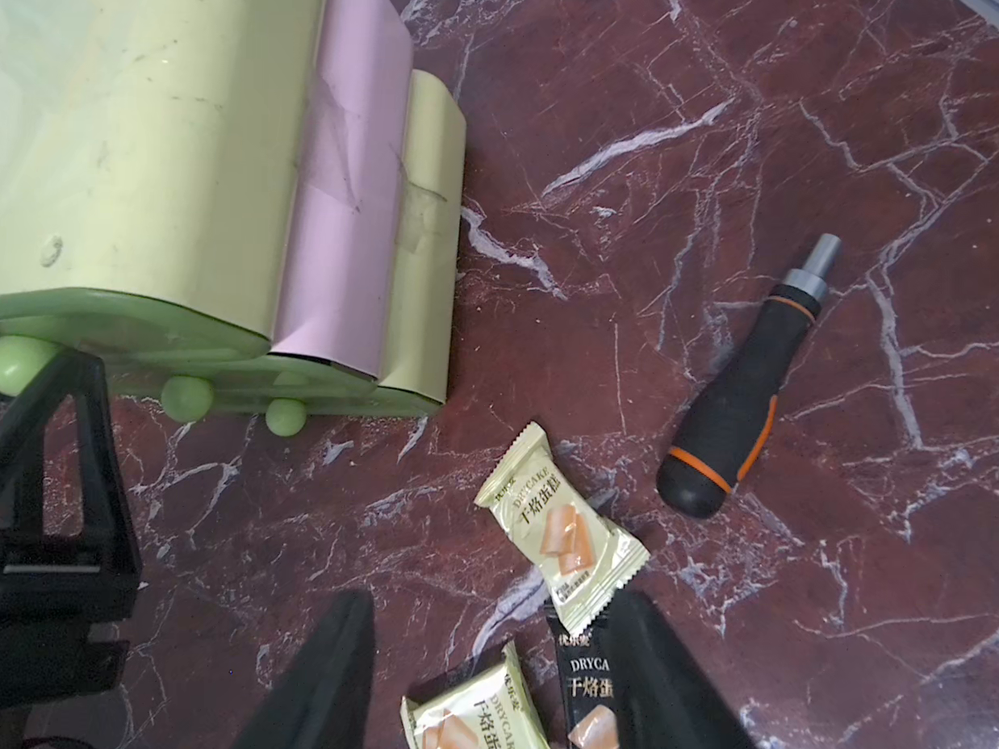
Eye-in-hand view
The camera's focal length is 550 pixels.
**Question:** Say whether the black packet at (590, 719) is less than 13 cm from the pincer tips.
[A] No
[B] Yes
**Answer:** [A] No

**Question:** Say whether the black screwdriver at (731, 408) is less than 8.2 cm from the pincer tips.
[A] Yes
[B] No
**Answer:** [B] No

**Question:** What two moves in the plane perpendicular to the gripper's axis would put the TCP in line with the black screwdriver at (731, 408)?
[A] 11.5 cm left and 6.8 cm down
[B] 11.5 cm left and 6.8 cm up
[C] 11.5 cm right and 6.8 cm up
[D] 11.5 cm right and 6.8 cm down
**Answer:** [D] 11.5 cm right and 6.8 cm down

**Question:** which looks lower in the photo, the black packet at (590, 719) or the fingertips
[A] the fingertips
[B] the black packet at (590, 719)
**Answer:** [B] the black packet at (590, 719)

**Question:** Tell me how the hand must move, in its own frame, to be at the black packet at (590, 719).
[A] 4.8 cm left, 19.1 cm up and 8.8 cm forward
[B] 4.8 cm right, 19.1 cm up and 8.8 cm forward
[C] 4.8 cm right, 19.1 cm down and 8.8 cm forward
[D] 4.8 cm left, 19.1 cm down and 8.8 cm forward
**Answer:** [C] 4.8 cm right, 19.1 cm down and 8.8 cm forward

